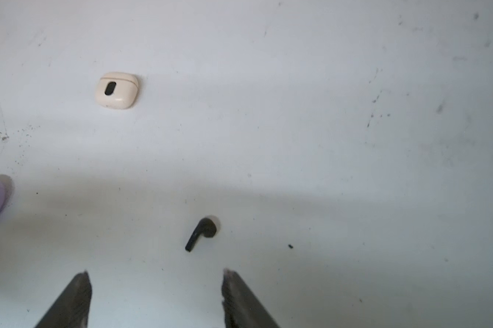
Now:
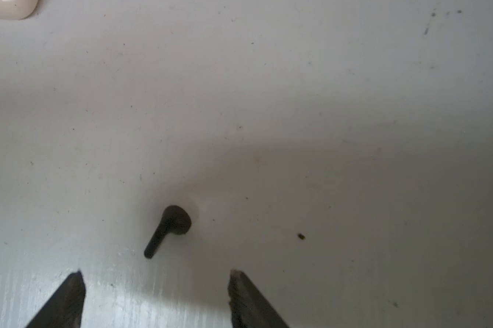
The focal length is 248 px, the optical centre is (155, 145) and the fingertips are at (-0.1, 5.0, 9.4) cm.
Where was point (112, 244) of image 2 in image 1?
[164, 241]
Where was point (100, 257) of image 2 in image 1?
[156, 249]
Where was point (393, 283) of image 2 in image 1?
[358, 285]
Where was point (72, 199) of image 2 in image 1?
[142, 211]
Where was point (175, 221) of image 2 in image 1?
[206, 227]
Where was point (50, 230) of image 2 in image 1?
[126, 230]
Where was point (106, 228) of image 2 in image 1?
[161, 231]
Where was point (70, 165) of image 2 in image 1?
[142, 191]
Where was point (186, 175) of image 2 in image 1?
[214, 201]
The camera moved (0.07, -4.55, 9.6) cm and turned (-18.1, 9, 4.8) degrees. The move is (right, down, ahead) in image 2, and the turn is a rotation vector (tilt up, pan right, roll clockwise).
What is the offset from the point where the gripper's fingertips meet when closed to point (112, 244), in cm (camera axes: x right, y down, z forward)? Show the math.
Same point in image 1: (164, 241)
Lens distortion: small
With the camera's turn undone = (164, 241) rotated by (18.1, -9, -4.8) degrees = (130, 159)
Disparity in y = 159 - 244 = -85 px
Pixels from centre = 159 - 145 = 14 px
Depth = (focal length * move down - pixels from centre * move ahead) / disparity = (248 * (-4.55) - 14 * 9.6) / (-85) = (-1128.4 - 134.4) / (-85) = -1262.8 / (-85) = 14.9 cm
Right of the camera ~ -2.6 cm
Down from the camera ~ 5.6 cm
From the fingertips = (right, down, depth) - fingertips = (-2.6, 5.6, 14.9) - (-0.1, 5.0, 9.4) = (-2.5, 0.6, 5.5) cm
Between the fingers? no
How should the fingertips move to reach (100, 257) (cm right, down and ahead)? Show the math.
Same point in image 1: (156, 249)
Lens distortion: small
With the camera's turn undone = (156, 249) rotated by (18.1, -9, -4.8) degrees = (123, 167)
Disparity in y = 167 - 257 = -90 px
Pixels from centre = 167 - 145 = 22 px
Depth = (focal length * move down - pixels from centre * move ahead) / disparity = (248 * (-4.55) - 22 * 9.6) / (-90) = (-1128.4 - 211.2) / (-90) = -1339.6 / (-90) = 14.9 cm
Right of the camera ~ -3.4 cm
Down from the camera ~ 6.3 cm
From the fingertips = (right, down, depth) - fingertips = (-3.4, 6.3, 14.9) - (-0.1, 5.0, 9.4) = (-3.3, 1.3, 5.5) cm
Between the fingers? no
